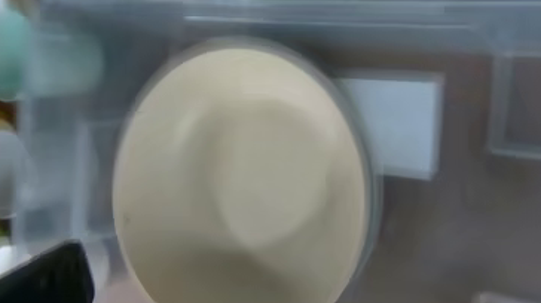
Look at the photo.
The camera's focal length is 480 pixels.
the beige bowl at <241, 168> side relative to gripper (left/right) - left
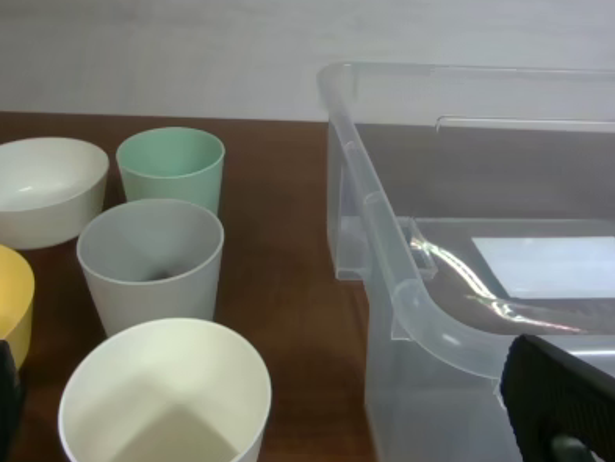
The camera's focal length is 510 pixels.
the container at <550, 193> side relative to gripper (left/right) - right
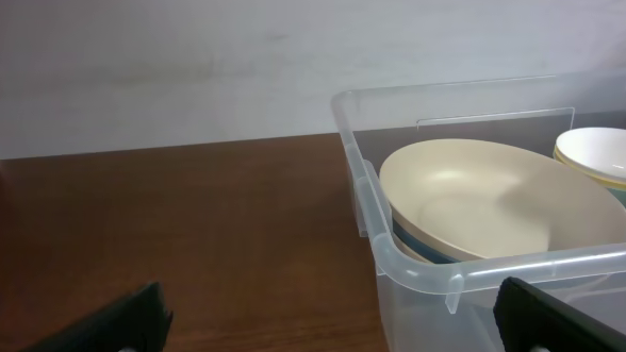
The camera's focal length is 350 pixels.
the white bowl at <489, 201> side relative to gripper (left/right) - right
